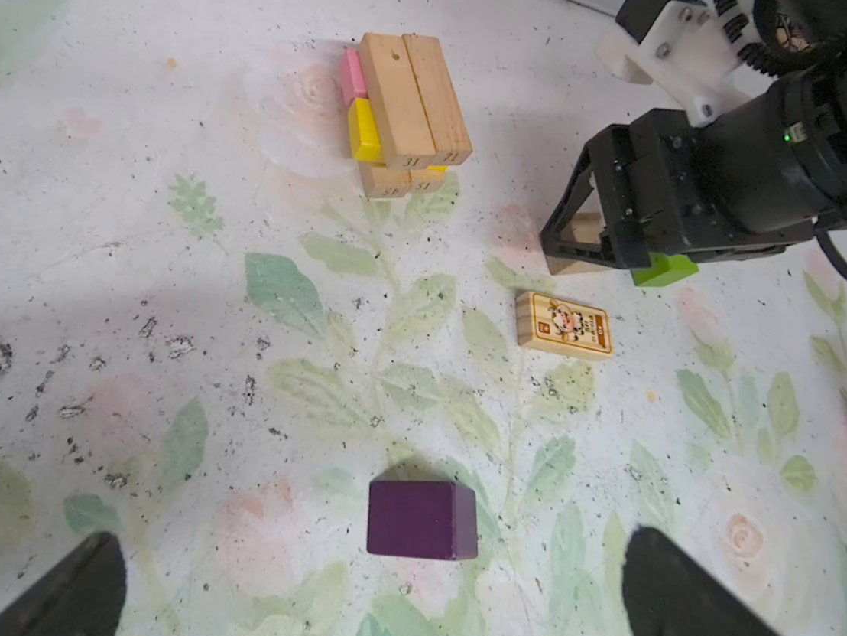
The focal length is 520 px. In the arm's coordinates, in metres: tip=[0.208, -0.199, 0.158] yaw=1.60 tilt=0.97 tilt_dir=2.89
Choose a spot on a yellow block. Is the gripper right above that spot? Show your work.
Yellow block: pixel (362, 119)
Spot straight below the gripper: (241, 552)
Error right in the picture ≈ 0.039 m
Error up in the picture ≈ 0.199 m
Picture right, in the arm's axes = (cos(yaw), sin(yaw)) = (cos(1.60), sin(1.60)) = (-0.029, 1.000)
Picture up, in the arm's axes = (-sin(yaw), cos(yaw)) = (-1.000, -0.029)
Move = error right × picture right + error up × picture up = 0.039 × (-0.029, 1.000) + 0.199 × (-1.000, -0.029) = (-0.200, 0.033) m
Target = tip + move = (0.208, -0.199) + (-0.200, 0.033) = (0.008, -0.166) m
Length of the move = √((-0.200)² + 0.033²) = 0.203 m
Lined up (within 0.02 m)? 0.203 ≥ 0.02, so no
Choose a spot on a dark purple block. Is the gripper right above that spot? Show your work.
Dark purple block: pixel (423, 513)
Spot straight below the gripper: (241, 552)
Error right in the picture ≈ 0.074 m
Error up in the picture ≈ 0.013 m
Picture right, in the arm's axes = (cos(yaw), sin(yaw)) = (cos(1.60), sin(1.60)) = (-0.029, 1.000)
Picture up, in the arm's axes = (-sin(yaw), cos(yaw)) = (-1.000, -0.029)
Move = error right × picture right + error up × picture up = 0.074 × (-0.029, 1.000) + 0.013 × (-1.000, -0.029) = (-0.015, 0.074) m
Target = tip + move = (0.208, -0.199) + (-0.015, 0.074) = (0.193, -0.125) m
Length of the move = √((-0.015)² + 0.074²) = 0.076 m
Lined up (within 0.02 m)? 0.076 ≥ 0.02, so no
